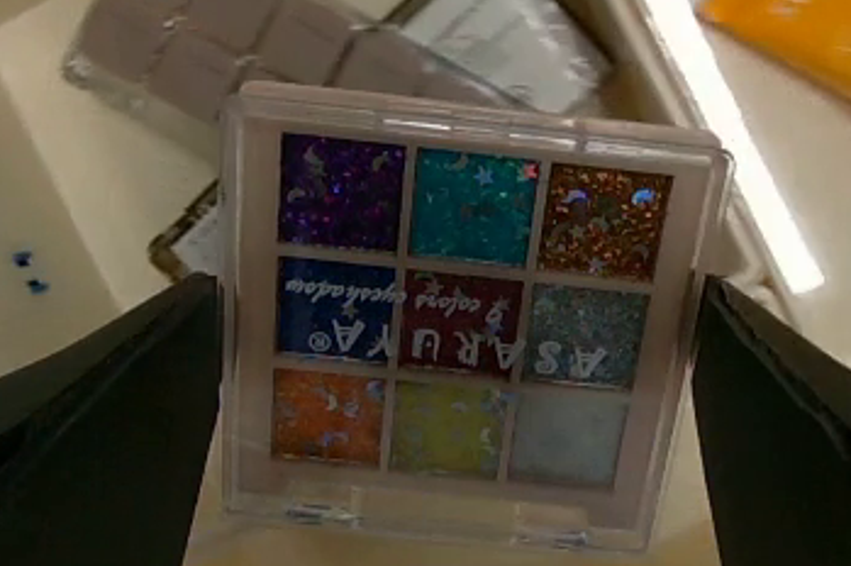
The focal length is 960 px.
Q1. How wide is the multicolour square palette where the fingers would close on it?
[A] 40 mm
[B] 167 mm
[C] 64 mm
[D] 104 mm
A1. [C] 64 mm

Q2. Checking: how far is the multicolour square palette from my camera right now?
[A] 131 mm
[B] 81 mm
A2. [A] 131 mm

